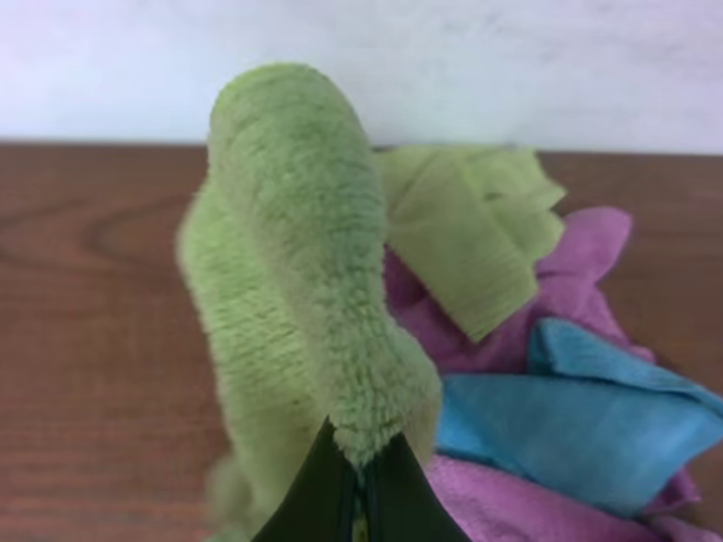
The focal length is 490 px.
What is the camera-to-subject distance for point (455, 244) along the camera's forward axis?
418 mm

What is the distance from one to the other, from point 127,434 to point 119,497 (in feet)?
0.137

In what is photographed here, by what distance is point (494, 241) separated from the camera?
0.409m

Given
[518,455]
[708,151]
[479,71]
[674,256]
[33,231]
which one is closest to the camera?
[518,455]

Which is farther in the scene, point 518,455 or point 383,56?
point 383,56

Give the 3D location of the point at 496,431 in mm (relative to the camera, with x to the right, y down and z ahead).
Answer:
(99, 117, 359)

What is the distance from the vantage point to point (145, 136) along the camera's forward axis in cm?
48.4

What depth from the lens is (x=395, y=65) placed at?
1.454ft

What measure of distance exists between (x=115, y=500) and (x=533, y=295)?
0.347 m

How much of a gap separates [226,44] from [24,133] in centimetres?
22.9

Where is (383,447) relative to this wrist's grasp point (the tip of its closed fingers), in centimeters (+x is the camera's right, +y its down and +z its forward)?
(0.5, -0.7, -1.9)

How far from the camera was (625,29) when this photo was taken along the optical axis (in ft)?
1.422

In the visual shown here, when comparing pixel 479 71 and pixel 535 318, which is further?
pixel 479 71

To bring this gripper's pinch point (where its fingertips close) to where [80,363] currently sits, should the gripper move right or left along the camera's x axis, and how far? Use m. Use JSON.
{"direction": "left", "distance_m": 0.212}

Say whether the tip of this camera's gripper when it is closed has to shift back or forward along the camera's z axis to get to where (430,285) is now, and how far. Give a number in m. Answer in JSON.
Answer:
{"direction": "forward", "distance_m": 0.308}

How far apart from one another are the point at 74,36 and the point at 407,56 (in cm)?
27.8

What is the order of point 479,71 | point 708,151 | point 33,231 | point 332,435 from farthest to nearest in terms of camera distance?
point 708,151, point 479,71, point 33,231, point 332,435

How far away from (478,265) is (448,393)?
109 mm

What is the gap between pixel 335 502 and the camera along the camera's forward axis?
61mm

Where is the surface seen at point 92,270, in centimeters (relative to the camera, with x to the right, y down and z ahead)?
(-22.5, -0.1, 40.3)

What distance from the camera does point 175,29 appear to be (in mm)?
390

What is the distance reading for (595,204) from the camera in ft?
1.720

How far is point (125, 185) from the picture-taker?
0.445 m

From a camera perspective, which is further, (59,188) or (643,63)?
(643,63)

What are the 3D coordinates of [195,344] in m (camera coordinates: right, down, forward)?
(-0.133, 0.058, 0.387)

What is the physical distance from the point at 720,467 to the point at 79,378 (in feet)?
1.698

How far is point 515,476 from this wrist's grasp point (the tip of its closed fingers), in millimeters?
295
